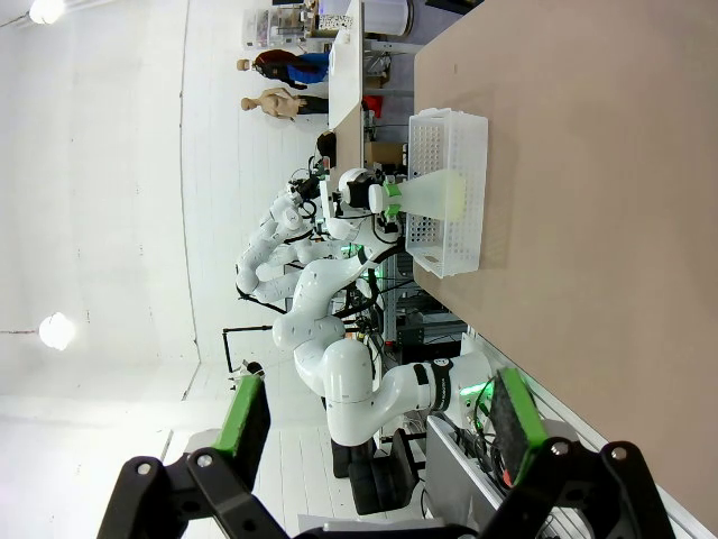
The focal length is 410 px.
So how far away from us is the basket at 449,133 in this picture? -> The camera is 646 mm from the basket at 449,133.
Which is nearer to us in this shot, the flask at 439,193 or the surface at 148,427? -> The nearer one is the flask at 439,193.
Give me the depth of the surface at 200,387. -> Estimated at 4579 mm.
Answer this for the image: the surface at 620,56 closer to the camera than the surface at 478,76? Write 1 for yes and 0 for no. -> 1
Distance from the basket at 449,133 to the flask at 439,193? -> It comes to 111 mm.
